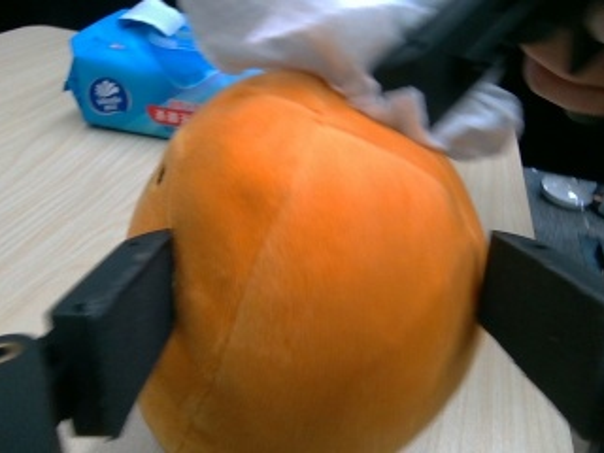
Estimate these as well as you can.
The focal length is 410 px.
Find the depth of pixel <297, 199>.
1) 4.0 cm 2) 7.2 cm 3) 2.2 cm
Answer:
2)
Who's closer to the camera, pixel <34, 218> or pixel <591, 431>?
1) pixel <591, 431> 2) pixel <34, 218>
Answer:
1)
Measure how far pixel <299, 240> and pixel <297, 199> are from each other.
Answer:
0.7 cm
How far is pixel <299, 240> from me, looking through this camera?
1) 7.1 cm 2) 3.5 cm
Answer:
1)
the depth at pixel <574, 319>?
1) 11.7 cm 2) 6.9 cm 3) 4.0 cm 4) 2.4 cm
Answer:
2)
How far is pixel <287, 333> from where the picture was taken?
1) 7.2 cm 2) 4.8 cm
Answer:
1)
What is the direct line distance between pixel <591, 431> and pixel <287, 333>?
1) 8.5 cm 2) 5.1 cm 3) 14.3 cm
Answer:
2)
